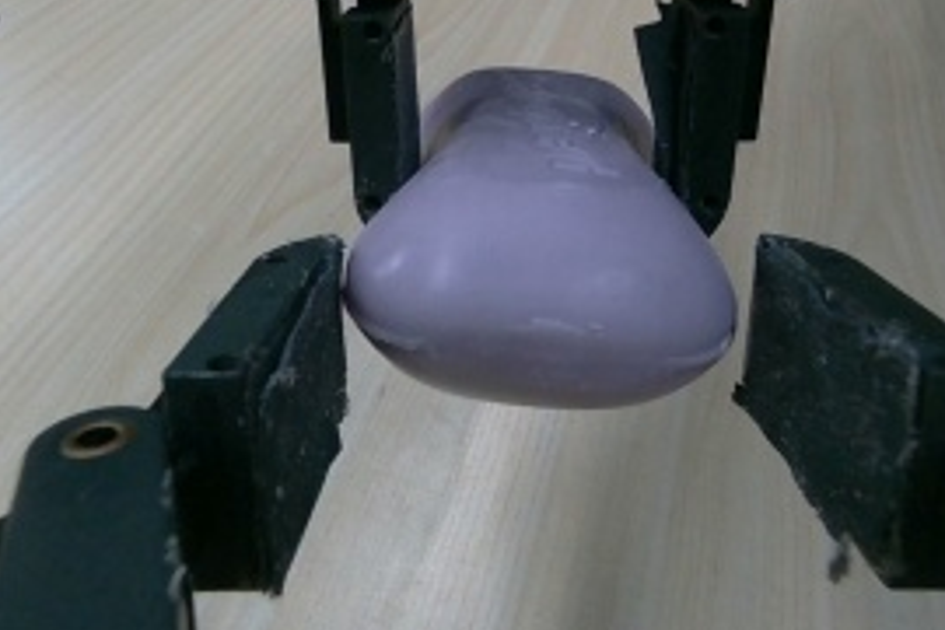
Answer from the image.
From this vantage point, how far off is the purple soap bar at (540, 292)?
roughly 9.8 cm
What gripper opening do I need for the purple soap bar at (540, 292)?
roughly 4.8 cm
